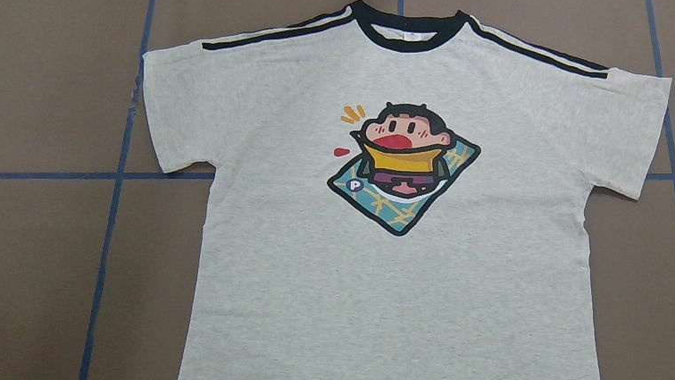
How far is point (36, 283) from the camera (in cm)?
83.0
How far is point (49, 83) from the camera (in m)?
0.94
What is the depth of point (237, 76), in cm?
95.8
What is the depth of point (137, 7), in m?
1.00
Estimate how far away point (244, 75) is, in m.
0.94
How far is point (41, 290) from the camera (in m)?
0.83
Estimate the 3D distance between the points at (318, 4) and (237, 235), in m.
0.42
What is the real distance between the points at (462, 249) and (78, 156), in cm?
57.2
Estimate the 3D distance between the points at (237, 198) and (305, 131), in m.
0.14
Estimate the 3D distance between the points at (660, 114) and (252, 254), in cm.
63.1
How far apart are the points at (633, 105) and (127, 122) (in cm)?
75.8
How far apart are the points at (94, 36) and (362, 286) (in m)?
0.60
